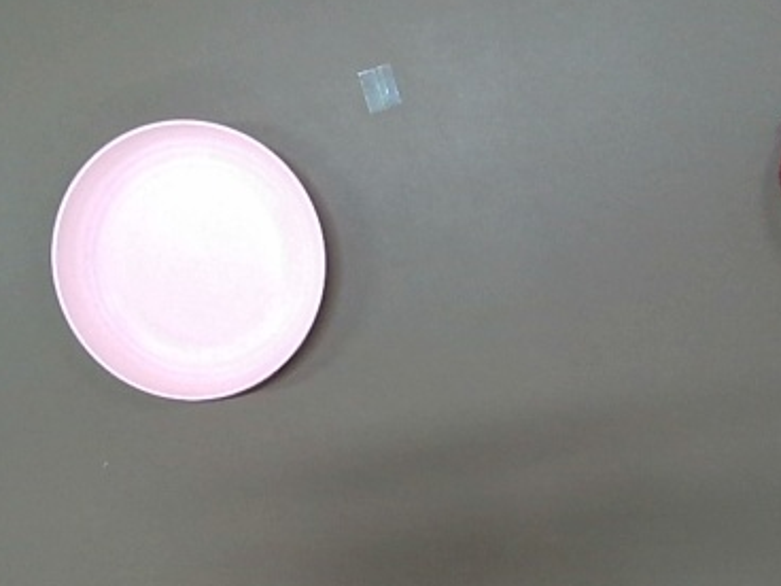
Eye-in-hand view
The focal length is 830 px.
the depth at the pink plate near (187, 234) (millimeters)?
approx. 597mm
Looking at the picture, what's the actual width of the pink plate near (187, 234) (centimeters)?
approx. 19.3cm
